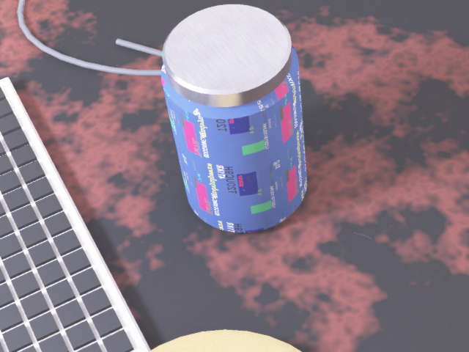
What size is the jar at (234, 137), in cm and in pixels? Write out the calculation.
Real size ≈ 16.1 cm
Edge pixels: (224, 4), (242, 232)
Apparent size = √((242 − 224)² + (232 − 4)²) = 229 px
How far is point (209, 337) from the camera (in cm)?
65.0
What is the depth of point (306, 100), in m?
0.802
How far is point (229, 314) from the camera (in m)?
0.683
